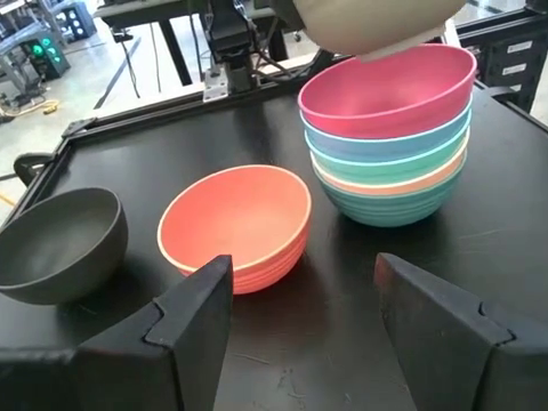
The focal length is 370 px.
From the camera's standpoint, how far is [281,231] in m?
0.388

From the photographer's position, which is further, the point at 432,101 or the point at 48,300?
the point at 48,300

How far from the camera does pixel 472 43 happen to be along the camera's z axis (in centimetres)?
71.9

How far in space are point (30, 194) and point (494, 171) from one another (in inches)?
26.56

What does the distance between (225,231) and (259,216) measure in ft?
0.136

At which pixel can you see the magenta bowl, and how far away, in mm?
[384,85], 392 mm

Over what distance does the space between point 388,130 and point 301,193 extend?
106 mm

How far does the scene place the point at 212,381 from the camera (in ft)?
0.271

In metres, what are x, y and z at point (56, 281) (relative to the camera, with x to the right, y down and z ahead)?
(-0.203, 0.071, 0.341)

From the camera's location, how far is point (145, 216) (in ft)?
1.662

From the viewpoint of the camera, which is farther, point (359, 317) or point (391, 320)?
point (359, 317)

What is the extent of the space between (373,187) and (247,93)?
0.473m

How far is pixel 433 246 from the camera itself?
1.196ft

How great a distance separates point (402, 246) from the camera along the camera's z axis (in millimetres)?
373

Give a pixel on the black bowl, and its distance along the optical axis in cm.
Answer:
[58, 242], 44.1 cm

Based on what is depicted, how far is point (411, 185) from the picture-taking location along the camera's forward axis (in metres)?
0.316

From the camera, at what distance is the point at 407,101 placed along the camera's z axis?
39.2 centimetres

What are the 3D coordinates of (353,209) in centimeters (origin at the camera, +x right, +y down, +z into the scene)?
(7.6, 0.4, 35.8)

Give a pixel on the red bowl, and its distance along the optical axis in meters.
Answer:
(236, 226), 0.415 meters

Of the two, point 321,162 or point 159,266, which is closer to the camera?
point 321,162
